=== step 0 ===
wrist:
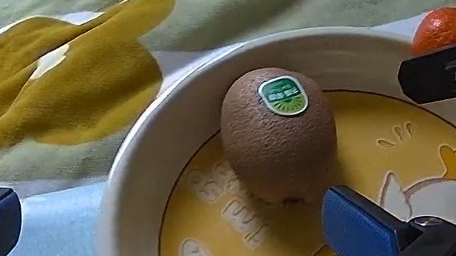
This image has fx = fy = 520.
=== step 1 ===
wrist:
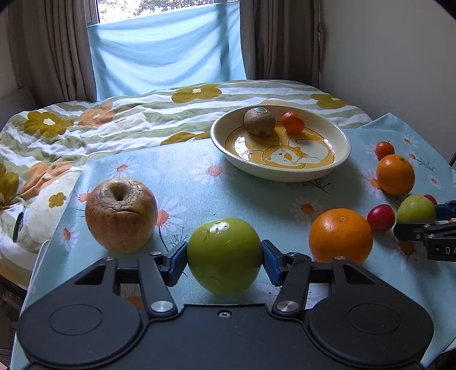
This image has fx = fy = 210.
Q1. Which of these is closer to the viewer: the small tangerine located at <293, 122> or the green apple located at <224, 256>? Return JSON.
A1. {"estimate": "green apple"}

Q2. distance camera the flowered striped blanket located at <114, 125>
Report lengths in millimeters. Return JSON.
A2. {"estimate_mm": 856}

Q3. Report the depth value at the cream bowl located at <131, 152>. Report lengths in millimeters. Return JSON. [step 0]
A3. {"estimate_mm": 208}

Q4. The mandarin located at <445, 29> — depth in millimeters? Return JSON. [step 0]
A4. {"estimate_mm": 183}

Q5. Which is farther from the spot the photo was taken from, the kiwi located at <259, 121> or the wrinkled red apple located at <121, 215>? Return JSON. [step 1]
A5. {"estimate": "kiwi"}

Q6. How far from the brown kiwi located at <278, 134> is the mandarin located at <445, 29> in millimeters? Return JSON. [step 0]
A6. {"estimate_mm": 81}

